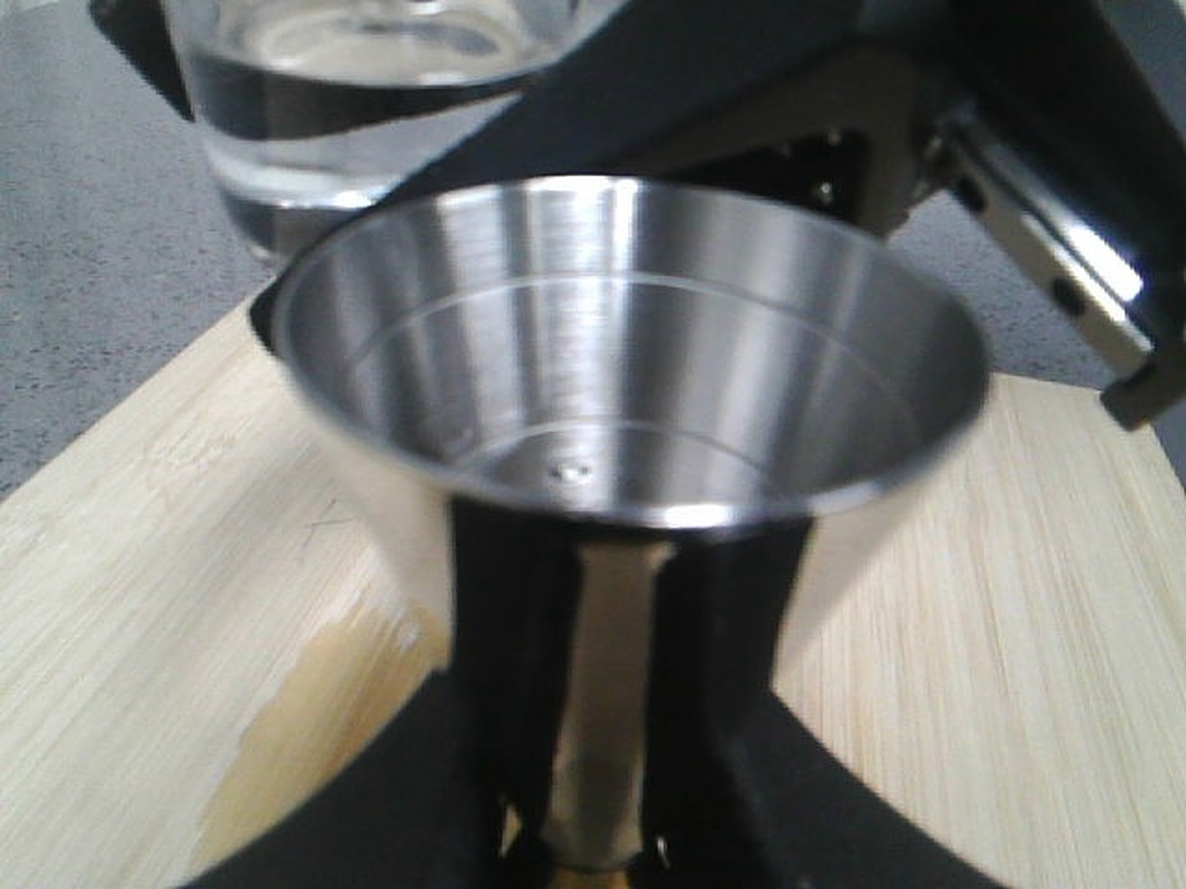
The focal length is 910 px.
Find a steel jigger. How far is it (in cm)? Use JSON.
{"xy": [627, 415], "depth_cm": 8.9}
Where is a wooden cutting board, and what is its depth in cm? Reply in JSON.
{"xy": [208, 634], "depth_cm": 18.1}
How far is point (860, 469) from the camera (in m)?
0.077
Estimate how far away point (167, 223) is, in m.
0.371
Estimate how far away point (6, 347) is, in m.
0.288
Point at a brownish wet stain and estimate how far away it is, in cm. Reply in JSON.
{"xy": [364, 662], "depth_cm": 17.8}
